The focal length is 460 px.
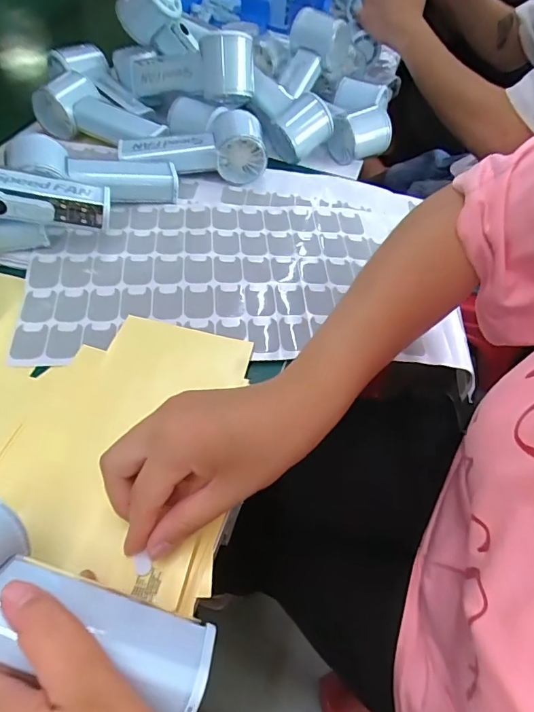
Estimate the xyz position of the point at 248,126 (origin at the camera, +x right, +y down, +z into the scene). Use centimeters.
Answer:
(-2.1, -25.5, 50.7)

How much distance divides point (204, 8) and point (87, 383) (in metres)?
0.889

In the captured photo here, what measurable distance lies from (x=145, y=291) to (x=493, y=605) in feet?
1.082

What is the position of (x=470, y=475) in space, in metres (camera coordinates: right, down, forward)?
(0.117, 0.069, 0.263)

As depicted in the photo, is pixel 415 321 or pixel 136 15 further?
pixel 136 15

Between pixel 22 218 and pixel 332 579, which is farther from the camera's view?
pixel 332 579

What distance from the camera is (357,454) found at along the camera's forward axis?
0.492 metres

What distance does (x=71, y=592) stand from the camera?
8.13 inches

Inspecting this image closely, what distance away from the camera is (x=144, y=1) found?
0.545m

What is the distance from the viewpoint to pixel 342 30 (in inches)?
22.10

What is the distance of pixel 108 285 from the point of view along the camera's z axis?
398 millimetres

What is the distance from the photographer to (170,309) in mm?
391

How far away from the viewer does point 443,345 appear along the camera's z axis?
40.4cm

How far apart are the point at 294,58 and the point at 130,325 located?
0.446m

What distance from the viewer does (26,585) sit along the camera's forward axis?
0.186 metres

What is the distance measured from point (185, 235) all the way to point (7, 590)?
0.335m

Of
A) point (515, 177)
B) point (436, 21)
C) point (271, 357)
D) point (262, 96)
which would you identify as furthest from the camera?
point (436, 21)

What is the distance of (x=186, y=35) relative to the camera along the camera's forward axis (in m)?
0.581

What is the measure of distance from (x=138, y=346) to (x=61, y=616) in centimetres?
21.2

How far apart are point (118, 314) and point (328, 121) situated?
34.0 centimetres

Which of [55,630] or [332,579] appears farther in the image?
[332,579]

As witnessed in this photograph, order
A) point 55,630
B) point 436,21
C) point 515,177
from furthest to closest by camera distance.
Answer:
point 436,21
point 515,177
point 55,630

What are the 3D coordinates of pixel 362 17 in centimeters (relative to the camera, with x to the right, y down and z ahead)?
(14.3, -50.8, 68.6)
